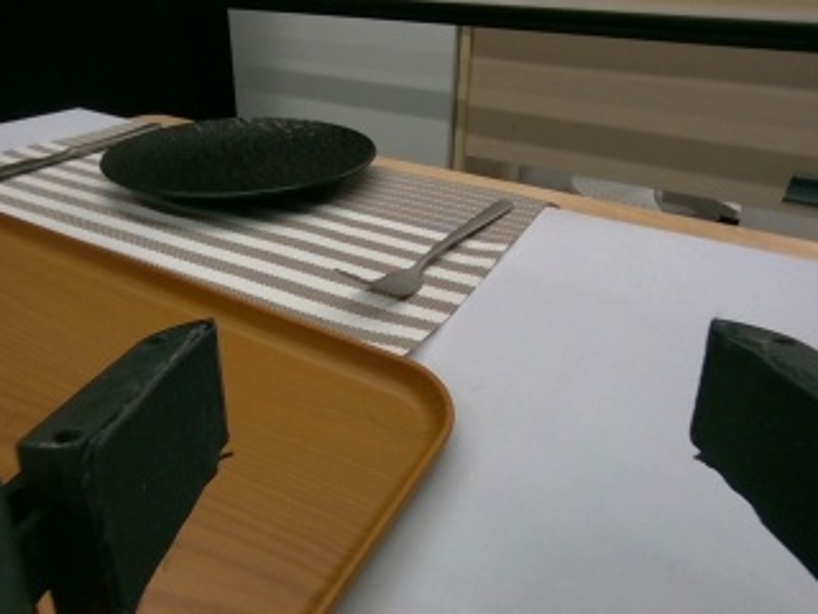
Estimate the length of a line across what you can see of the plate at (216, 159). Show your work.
Real size ≈ 20.0 cm
Opposite edges: (103, 171), (373, 146)
Size in pixels = √((373 - 103)² + (171 - 146)²) = 271 px
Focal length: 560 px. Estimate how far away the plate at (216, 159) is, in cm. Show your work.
Distance from the camera = focal length × real size / size in pixels = 560 × 20.0 / 271 = 41.3 cm
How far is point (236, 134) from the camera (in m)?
0.498
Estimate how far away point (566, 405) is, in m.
0.226
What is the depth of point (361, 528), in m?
0.171
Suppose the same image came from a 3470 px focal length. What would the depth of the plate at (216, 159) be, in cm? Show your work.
Distance from the camera = focal length × real size / size in pixels = 3470 × 20.0 / 271 = 256.1 cm
